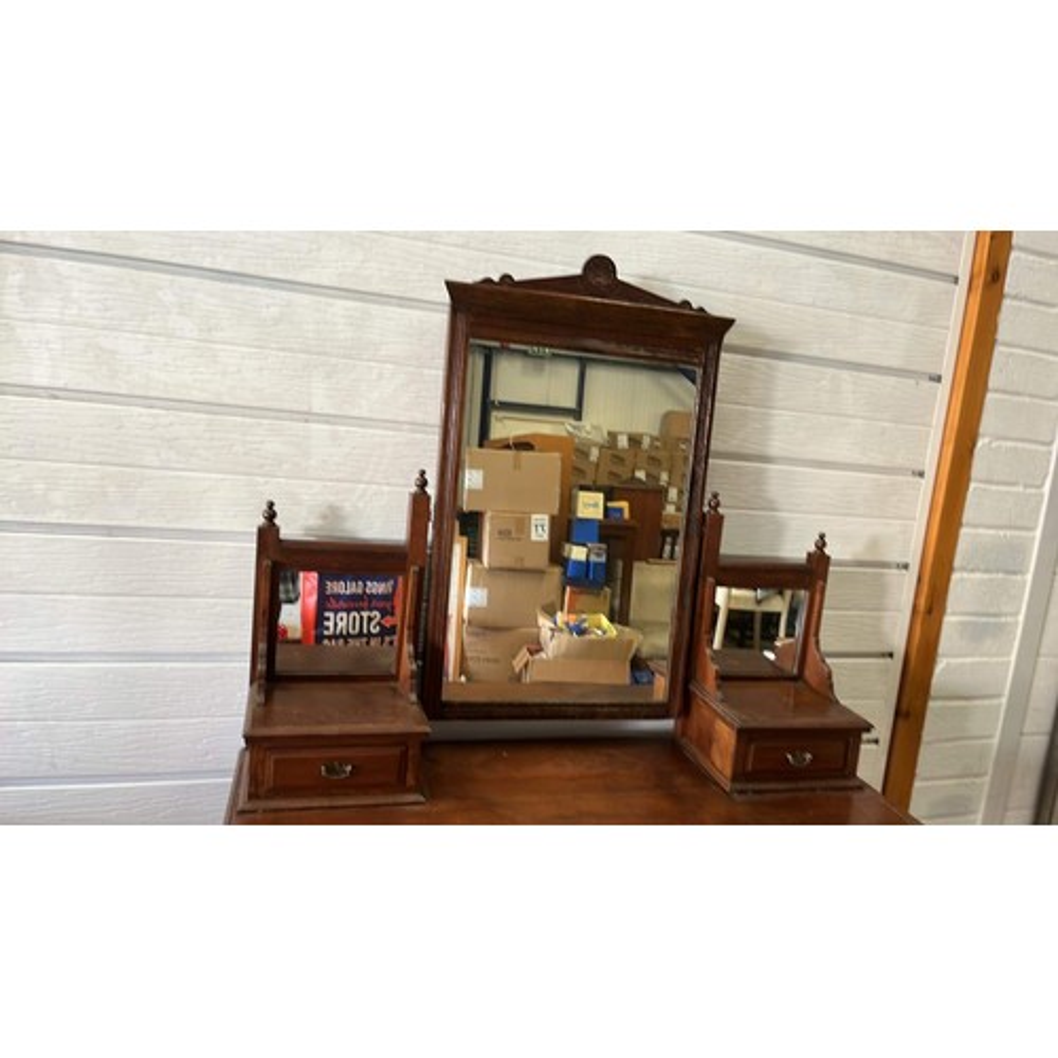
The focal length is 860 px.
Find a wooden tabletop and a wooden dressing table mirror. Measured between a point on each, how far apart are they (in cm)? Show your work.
Wooden tabletop: pixel (589, 788), depth ~ 128.2 cm
Wooden dressing table mirror: pixel (570, 574), depth ~ 138.2 cm
Difference across the image ~ 31.6 cm
Depth difference = 138.2 - 128.2 = 10.0 cm
Straight-line distance = sqrt(difference across the image**2 + depth difference**2) = sqrt(31.6**2 + 10.0**2) = 33.1 cm
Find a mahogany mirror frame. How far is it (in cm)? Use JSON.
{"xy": [582, 333], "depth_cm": 133.0}
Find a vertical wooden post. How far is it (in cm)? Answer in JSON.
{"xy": [946, 506], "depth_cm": 159.1}
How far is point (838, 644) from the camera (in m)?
1.60
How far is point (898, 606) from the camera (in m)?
1.63
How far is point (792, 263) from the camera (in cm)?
146.9
